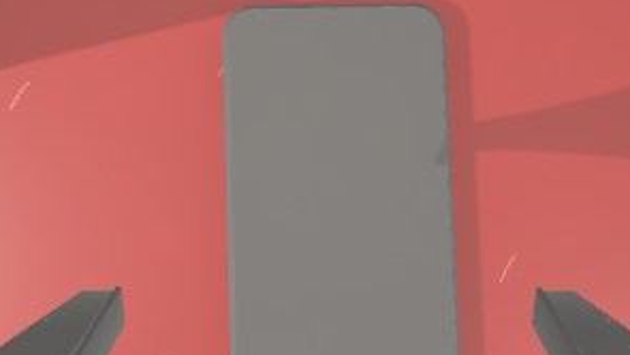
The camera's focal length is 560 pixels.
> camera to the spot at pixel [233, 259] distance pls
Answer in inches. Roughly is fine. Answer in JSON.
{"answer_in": 7}
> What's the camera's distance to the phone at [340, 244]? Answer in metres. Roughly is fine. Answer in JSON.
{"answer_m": 0.17}
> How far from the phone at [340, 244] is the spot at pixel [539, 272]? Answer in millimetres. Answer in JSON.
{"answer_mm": 68}
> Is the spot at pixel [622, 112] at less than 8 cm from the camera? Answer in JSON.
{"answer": false}
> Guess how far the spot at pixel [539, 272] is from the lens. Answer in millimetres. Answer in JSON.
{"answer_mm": 186}
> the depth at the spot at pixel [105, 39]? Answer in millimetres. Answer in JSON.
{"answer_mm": 173}
